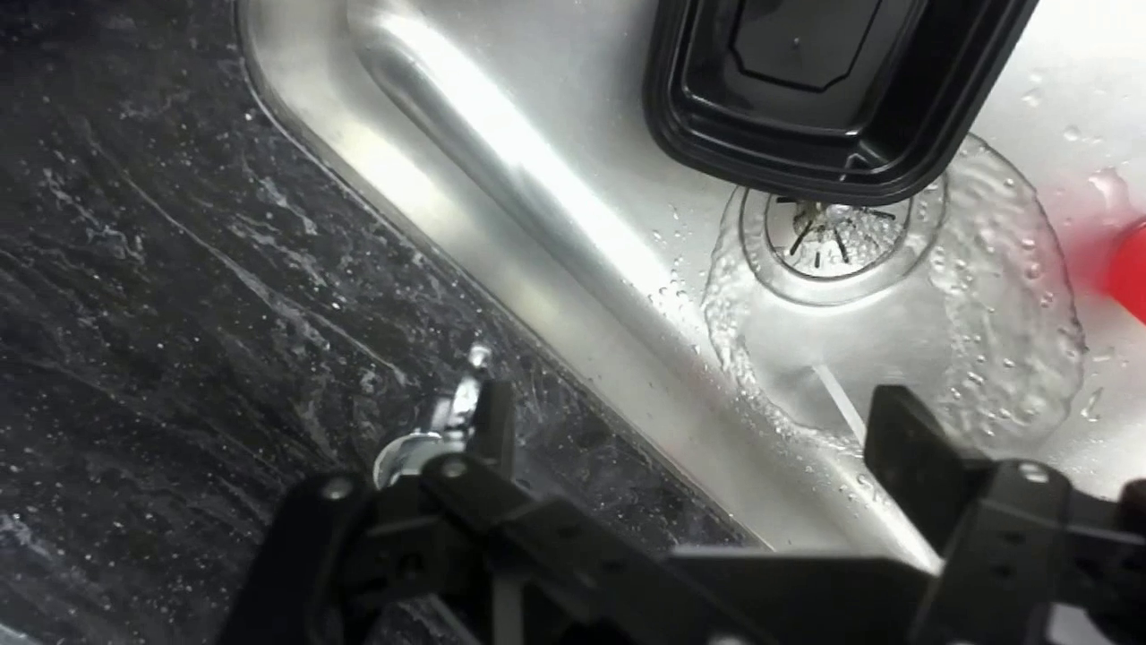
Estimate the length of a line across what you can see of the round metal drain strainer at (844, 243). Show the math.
Physical span ≈ 10.7 cm
Edges: (746, 250), (933, 238)
Span in the image = √((933 − 746)² + (250 − 238)²) = 187 px
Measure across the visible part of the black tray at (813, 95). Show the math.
Physical span ≈ 14.9 cm
Edges: (645, 103), (982, 103)
Span in the image = 982 − 645 = 337 px
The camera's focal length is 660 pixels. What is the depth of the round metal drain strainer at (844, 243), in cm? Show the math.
Distance = focal length × physical span ÷ span in the image = 660 × 10.7 ÷ 187 = 37.8 cm
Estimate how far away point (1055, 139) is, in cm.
34.7
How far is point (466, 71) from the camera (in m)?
0.320
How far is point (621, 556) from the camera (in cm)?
8.7
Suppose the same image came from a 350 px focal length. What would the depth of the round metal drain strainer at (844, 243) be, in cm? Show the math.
Distance = focal length × physical span ÷ span in the image = 350 × 10.7 ÷ 187 = 20.0 cm
